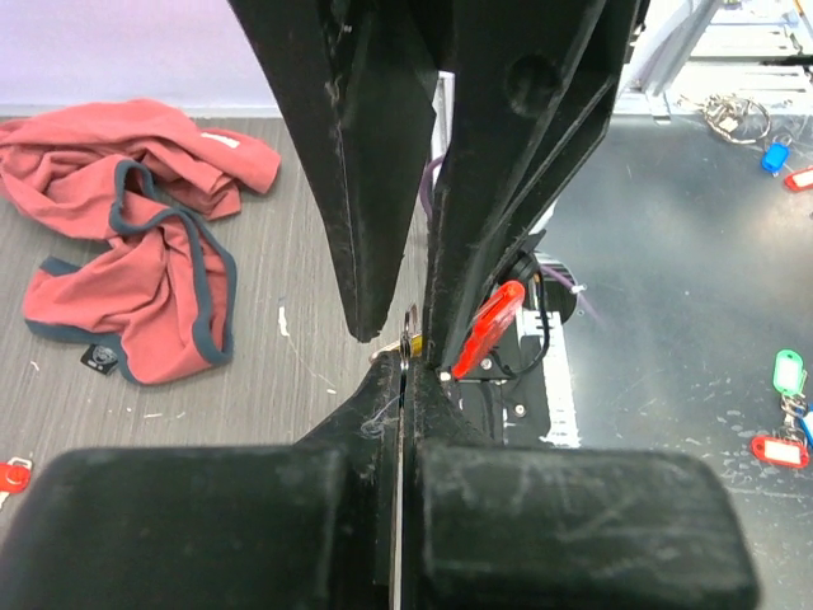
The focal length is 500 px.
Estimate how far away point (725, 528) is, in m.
0.032
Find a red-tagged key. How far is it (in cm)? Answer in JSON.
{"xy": [778, 451], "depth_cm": 45.7}
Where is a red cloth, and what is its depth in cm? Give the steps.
Position in the image: (154, 299)
Opposite edges: (90, 338), (150, 101)
Span in pixels = sqrt((150 - 90)^2 + (338 - 101)^2) = 244 px
Physical span: about 26.4 cm
Depth = focal length * physical span / span in pixels = 500 * 26.4 / 244 = 54.1 cm
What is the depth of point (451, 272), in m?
0.107
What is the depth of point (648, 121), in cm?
63.1
